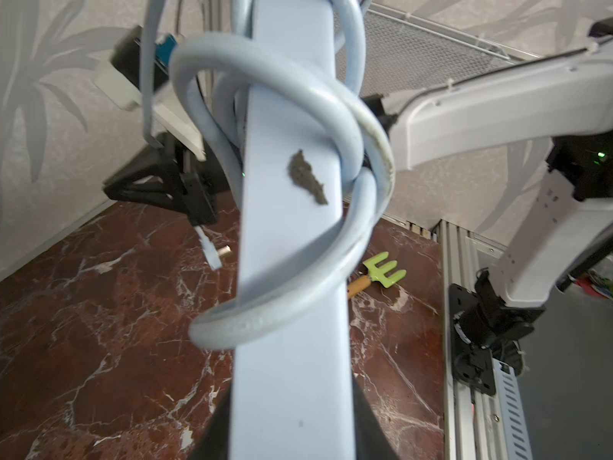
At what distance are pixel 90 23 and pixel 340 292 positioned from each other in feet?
1.959

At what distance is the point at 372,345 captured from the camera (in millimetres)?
462

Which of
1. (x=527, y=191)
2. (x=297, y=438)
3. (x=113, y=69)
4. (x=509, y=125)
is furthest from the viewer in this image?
(x=527, y=191)

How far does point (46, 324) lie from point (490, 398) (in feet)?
2.330

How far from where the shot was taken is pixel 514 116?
22.8 centimetres

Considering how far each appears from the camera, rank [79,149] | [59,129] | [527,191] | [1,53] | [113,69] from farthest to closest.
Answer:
[527,191] → [79,149] → [59,129] → [1,53] → [113,69]

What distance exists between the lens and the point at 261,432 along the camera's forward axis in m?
0.053

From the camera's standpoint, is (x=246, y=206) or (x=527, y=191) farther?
(x=527, y=191)

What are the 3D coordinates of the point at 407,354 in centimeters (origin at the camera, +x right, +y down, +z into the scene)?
(17.9, 20.7, 46.9)

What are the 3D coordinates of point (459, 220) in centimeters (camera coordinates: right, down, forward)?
(42.6, -2.6, 73.9)

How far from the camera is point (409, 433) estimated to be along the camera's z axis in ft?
1.274

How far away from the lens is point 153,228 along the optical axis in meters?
0.507

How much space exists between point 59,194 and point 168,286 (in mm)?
263

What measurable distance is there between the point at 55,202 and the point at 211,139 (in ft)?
1.815

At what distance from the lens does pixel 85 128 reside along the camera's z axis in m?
0.454

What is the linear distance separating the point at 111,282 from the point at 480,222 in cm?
86.3

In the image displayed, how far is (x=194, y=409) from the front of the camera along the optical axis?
341mm

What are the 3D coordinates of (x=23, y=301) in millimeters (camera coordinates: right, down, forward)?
(-429, 101, 370)

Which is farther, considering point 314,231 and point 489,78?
point 489,78

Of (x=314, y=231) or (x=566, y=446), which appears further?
(x=566, y=446)

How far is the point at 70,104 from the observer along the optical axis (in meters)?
0.418

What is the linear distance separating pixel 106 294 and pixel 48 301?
7.6cm

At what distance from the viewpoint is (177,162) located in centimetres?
23.4
